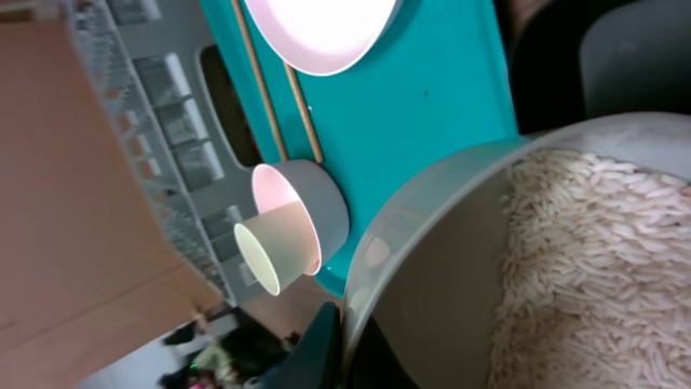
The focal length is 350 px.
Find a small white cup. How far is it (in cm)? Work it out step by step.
Position in the image: (274, 236)
Edges: (265, 212), (293, 280)
Size in pixels = √((293 - 265)² + (280 - 212)²) = 74 px
Real size ≈ 6.6 cm
Depth = focal length × real size / size in pixels = 350 × 6.6 / 74 = 31.2 cm
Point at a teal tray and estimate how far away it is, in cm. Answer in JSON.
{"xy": [416, 104], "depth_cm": 22.2}
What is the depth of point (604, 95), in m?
0.14
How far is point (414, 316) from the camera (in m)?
0.12
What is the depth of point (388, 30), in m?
0.21
